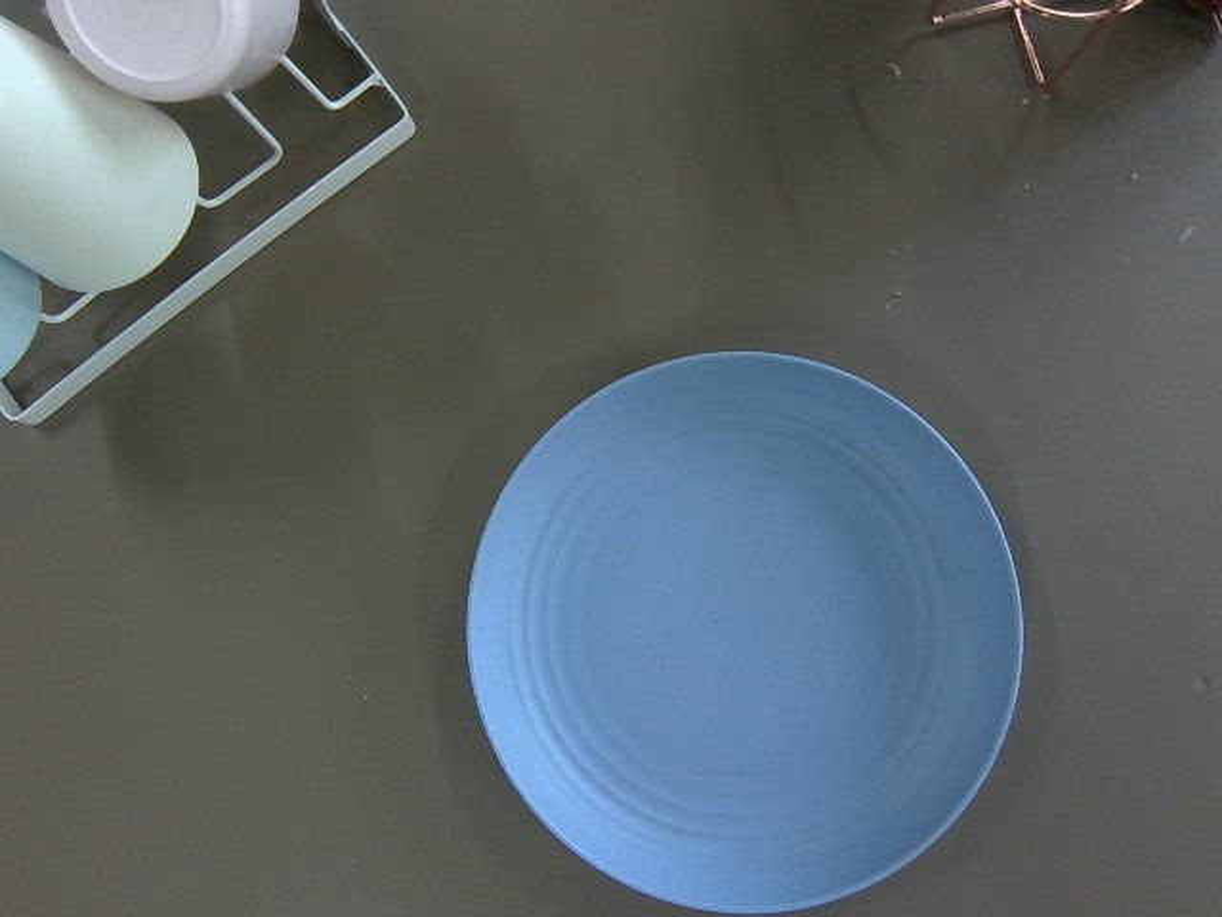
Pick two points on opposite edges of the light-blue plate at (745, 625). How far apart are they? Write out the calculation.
Actual span ≈ 22.7 cm
Opposite edges: (468, 632), (1020, 632)
Span in the image = 1020 - 468 = 552 px
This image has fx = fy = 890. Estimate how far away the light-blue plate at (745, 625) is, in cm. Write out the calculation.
Depth = focal length × actual span / span in the image = 890 × 22.7 / 552 = 36.6 cm
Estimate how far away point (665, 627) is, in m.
0.39
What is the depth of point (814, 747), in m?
0.38
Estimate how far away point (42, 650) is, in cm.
39.9
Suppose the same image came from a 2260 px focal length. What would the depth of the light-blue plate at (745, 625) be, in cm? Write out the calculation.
Depth = focal length × actual span / span in the image = 2260 × 22.7 / 552 = 92.9 cm
